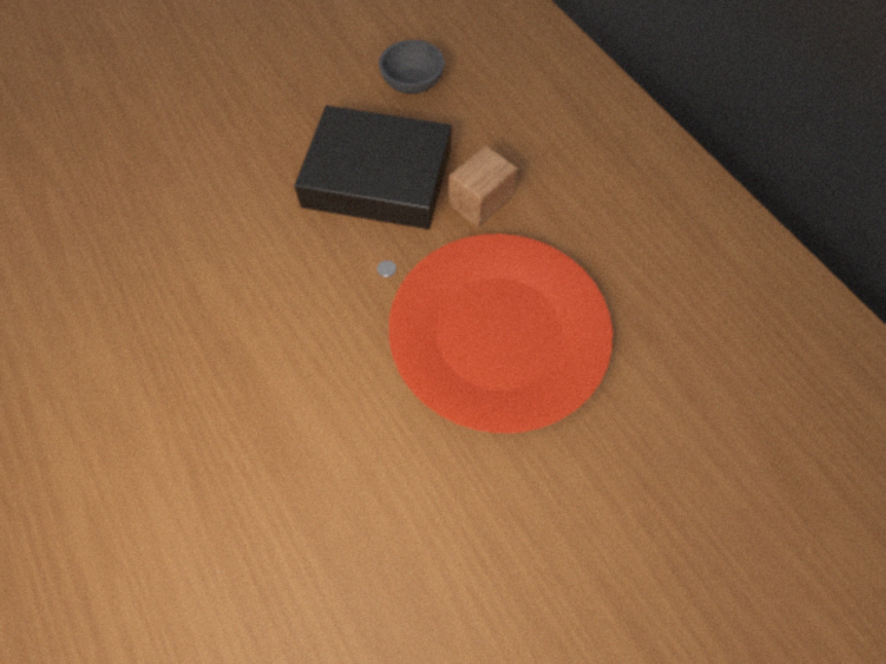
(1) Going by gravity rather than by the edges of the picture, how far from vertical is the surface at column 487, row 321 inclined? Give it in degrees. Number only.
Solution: 90
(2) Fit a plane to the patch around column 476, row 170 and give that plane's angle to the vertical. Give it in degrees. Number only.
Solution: 90
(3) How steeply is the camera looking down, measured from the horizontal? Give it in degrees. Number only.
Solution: 63
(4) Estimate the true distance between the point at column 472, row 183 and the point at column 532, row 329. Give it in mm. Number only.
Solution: 172
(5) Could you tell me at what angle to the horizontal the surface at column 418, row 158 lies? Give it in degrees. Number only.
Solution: 0
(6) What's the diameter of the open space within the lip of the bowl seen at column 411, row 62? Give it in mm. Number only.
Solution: 73
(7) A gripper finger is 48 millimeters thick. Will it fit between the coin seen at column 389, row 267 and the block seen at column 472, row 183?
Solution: yes
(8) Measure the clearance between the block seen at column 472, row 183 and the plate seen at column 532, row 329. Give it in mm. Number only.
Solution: 21
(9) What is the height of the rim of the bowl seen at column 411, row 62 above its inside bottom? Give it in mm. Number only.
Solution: 28
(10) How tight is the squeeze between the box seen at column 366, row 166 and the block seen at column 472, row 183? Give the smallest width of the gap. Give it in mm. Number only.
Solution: 14
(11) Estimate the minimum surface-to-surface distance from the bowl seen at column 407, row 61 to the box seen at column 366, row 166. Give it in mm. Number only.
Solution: 58
